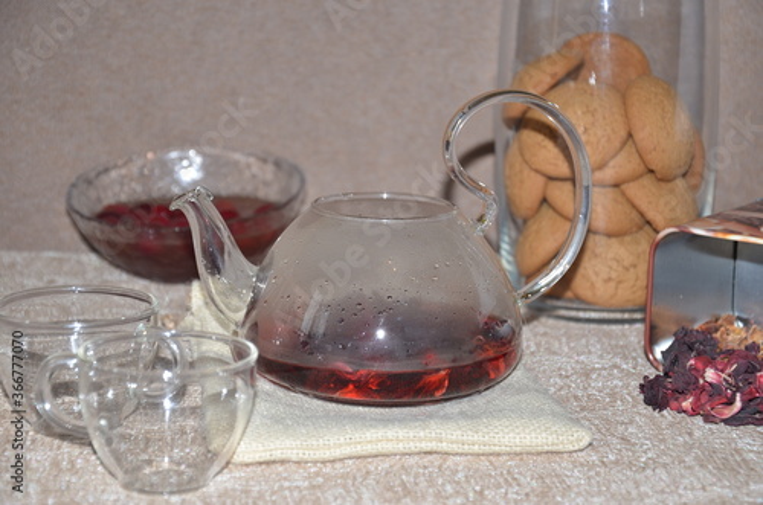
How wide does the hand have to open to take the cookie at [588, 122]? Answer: 0.064 m
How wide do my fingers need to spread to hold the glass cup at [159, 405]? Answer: 0.095 m
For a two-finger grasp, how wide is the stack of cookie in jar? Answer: 0.113 m
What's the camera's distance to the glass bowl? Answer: 0.969 m
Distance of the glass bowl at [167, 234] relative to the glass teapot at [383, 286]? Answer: 0.225 m
